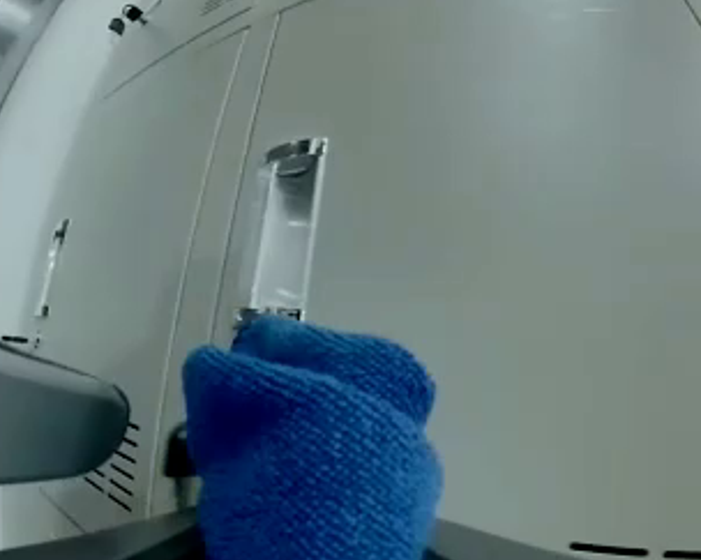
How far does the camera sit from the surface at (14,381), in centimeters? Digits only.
5.2
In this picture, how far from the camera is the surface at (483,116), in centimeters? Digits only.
15.5
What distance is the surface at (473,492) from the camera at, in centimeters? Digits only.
11.0
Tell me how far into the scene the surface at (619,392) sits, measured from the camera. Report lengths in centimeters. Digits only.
10.4
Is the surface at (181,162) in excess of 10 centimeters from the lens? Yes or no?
yes
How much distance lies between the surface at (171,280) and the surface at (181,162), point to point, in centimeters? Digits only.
9.4
